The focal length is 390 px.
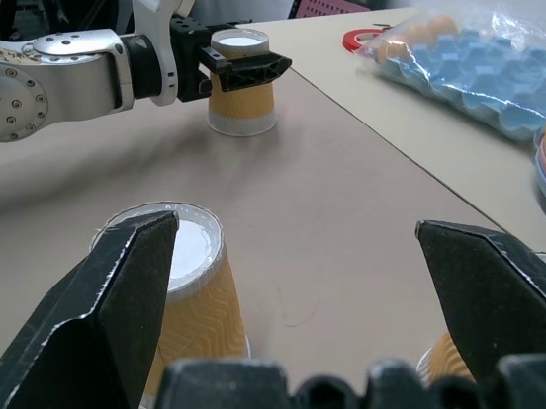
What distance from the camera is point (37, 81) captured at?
26.7 cm

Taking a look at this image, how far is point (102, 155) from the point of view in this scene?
0.36 meters

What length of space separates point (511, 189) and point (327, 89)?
9.79 inches

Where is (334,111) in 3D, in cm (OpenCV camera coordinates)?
(7.2, -11.0, 45.7)

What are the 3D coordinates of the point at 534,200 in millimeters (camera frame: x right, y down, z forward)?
(229, -4, 340)

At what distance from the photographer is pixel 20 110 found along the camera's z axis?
0.27 metres

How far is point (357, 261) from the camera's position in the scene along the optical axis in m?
0.28

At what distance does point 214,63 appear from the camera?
31.7 centimetres

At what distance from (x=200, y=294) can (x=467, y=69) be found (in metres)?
0.45

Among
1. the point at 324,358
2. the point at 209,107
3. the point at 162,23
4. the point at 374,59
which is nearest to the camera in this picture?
the point at 324,358

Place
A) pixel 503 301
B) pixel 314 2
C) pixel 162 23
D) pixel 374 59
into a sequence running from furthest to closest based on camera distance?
pixel 314 2 > pixel 374 59 > pixel 162 23 > pixel 503 301

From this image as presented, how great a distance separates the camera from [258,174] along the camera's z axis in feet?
1.15

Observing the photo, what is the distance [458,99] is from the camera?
17.41 inches

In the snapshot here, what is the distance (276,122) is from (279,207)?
0.15m

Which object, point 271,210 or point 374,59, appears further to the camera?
point 374,59

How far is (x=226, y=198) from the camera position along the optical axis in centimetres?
32.2

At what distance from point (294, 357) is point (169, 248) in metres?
0.14

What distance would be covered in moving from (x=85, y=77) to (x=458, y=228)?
0.28 m

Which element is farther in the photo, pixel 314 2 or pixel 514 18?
pixel 314 2

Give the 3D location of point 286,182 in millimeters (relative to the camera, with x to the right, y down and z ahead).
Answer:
(11, -20, 343)

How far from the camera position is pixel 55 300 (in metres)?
0.06

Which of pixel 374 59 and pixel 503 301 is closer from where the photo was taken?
pixel 503 301

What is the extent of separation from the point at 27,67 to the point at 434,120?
15.76 inches
